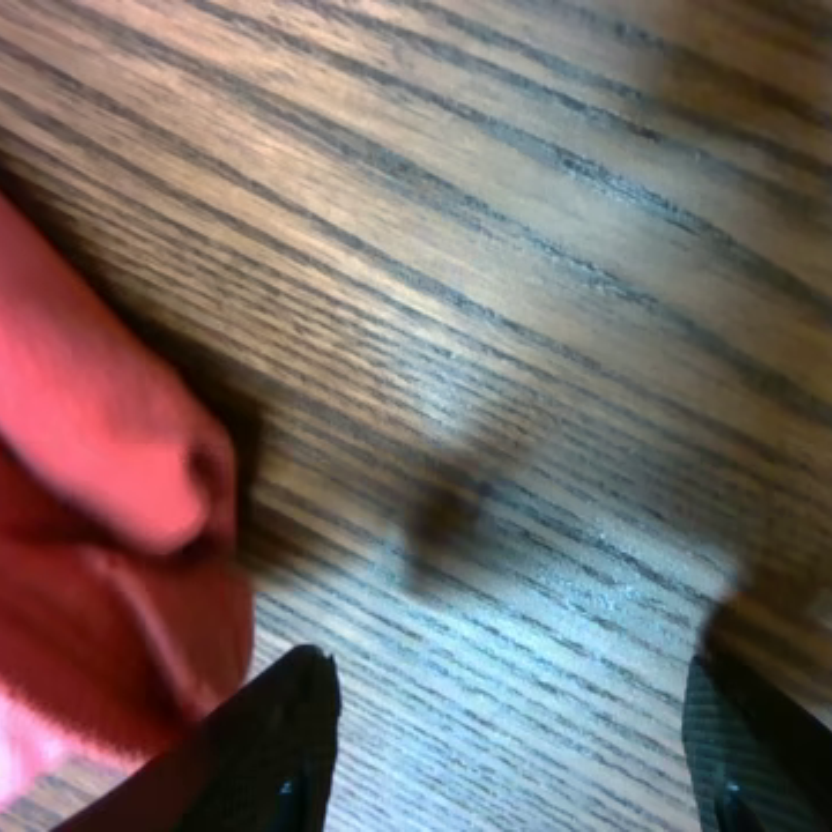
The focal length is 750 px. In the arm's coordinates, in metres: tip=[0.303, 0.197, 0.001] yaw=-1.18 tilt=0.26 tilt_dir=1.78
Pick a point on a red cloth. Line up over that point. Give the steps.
Red cloth: pixel (15, 620)
Spot straight below the gripper: (527, 634)
Gap right in the image ≈ -0.063 m
Gap up in the image ≈ 0.008 m
Image right, in the arm's axes = (cos(yaw), sin(yaw)) = (cos(-1.18), sin(-1.18)) = (0.381, -0.925)
Image up, in the arm's axes = (-sin(yaw), cos(yaw)) = (0.925, 0.381)
Move = gap right · image right + gap up · image up = -0.063 · (0.381, -0.925) + 0.008 · (0.925, 0.381) = (-0.017, 0.061) m
Goal = tip + move = (0.303, 0.197) + (-0.017, 0.061) = (0.286, 0.258) m
Length of the move = √((-0.017)² + 0.061²) = 0.063 m
Lined up before moving (within 0.02 m)? 0.063 ≥ 0.02, so no
